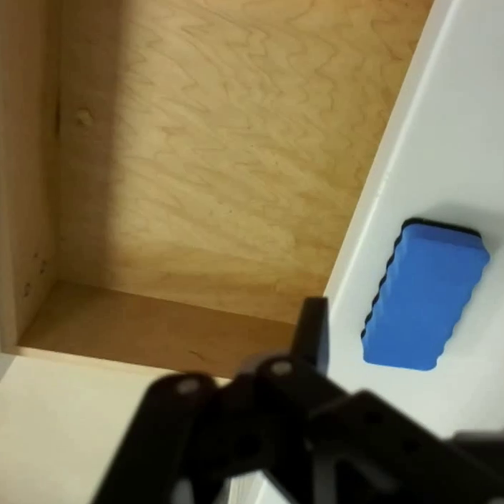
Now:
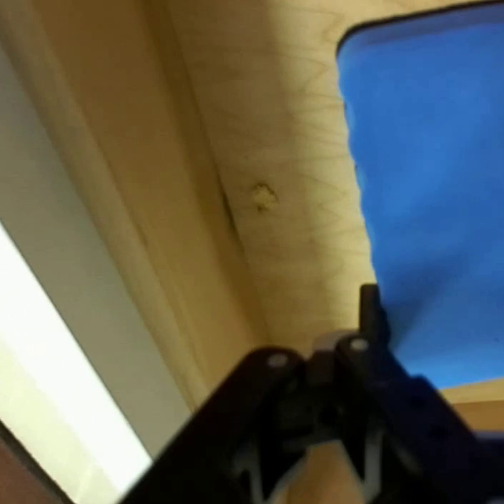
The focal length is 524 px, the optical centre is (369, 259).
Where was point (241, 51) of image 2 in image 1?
[99, 31]
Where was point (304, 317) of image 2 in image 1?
[88, 205]
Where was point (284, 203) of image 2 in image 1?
[97, 125]
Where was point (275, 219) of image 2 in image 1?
[88, 133]
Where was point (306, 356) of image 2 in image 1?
[80, 234]
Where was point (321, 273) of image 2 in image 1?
[108, 179]
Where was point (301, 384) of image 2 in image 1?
on the gripper
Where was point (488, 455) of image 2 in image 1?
on the gripper
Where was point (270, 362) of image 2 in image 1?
on the gripper
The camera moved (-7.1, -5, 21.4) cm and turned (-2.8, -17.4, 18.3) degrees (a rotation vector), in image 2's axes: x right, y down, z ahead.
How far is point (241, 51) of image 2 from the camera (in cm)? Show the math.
In image 1: (99, 31)
Lens distortion: small
With the camera's turn undone = (99, 31) rotated by (2.8, 17.4, -18.3) degrees = (219, 93)
Shift in y = 93 - 51 = 42 px
Pixels from centre = 93 - 259 = -166 px
Depth = (focal length * move down - pixels from centre * move ahead) / shift = (524 * (-5) - (-166) * 21.4) / 42 = (-2620 - (-3552.4)) / 42 = 932.4 / 42 = 22.2 cm
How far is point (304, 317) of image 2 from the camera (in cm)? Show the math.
In image 1: (88, 205)
Lens distortion: small
With the camera's turn undone = (88, 205) rotated by (2.8, 17.4, -18.3) degrees = (260, 244)
Shift in y = 244 - 317 = -73 px
Pixels from centre = 244 - 259 = -15 px
Depth = (focal length * move down - pixels from centre * move ahead) / shift = (524 * (-5) - (-15) * 21.4) / (-73) = (-2620 - (-321)) / (-73) = -2299 / (-73) = 31.5 cm
